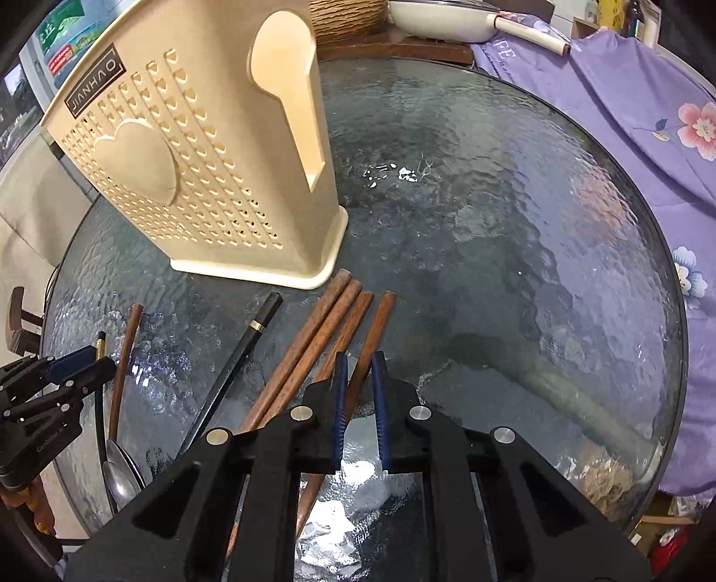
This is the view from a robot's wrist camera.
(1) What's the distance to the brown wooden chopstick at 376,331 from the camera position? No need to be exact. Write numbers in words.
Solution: fourteen centimetres
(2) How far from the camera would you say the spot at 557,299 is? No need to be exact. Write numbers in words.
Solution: fourteen centimetres
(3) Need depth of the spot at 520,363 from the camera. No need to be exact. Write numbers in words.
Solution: twelve centimetres
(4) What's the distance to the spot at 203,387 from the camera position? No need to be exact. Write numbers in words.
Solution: fourteen centimetres
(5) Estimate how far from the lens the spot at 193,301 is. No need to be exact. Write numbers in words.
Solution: seventeen centimetres
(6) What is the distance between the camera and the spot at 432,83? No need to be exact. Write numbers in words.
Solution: twenty-nine centimetres
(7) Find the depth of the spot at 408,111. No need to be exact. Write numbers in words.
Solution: twenty-five centimetres
